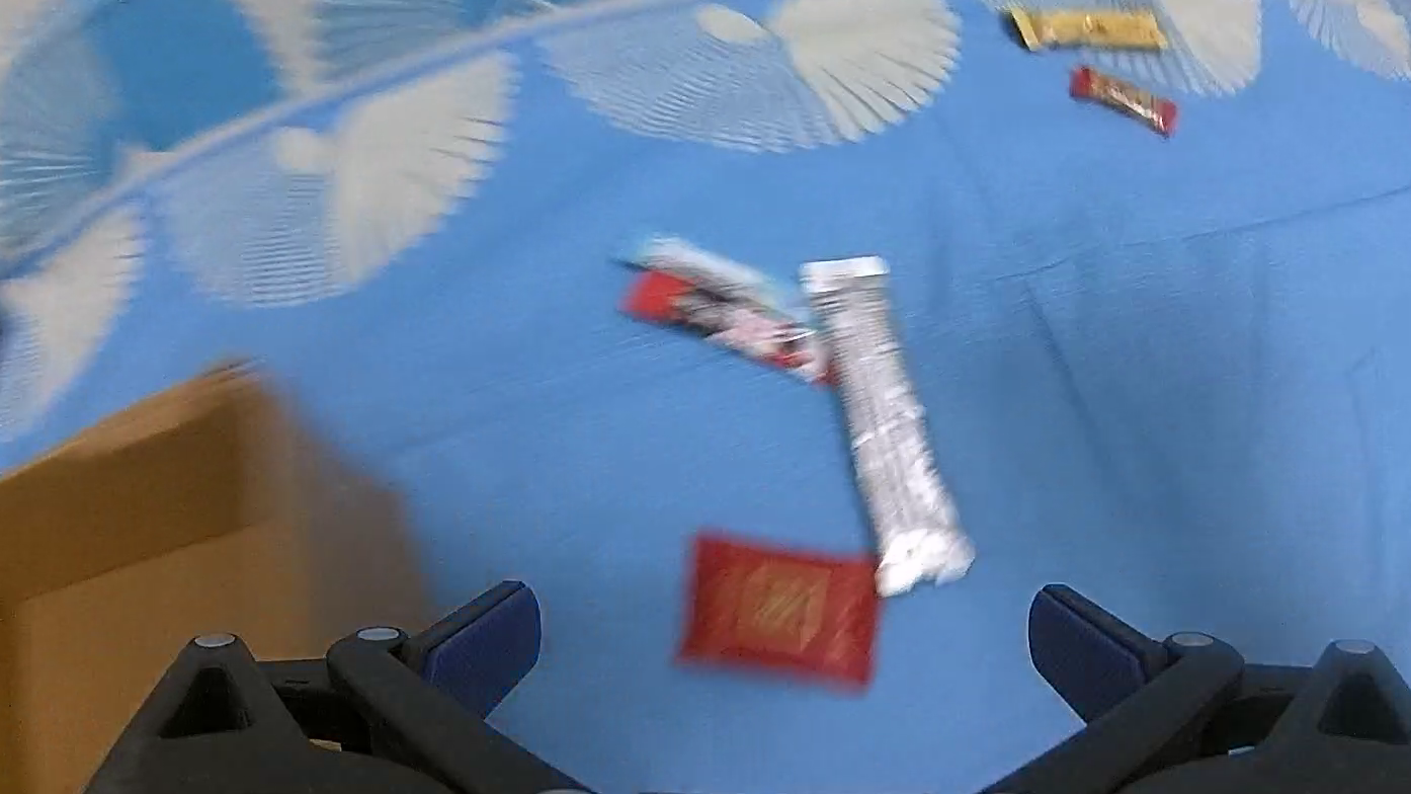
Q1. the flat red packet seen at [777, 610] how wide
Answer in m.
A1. 0.050 meters

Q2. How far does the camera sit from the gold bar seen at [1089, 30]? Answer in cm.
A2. 44.2 centimeters

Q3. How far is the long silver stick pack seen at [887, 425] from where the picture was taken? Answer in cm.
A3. 32.3 centimeters

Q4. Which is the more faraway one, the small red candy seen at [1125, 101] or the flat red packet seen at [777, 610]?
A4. The small red candy

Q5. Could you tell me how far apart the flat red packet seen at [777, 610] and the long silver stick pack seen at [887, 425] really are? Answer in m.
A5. 0.092 meters

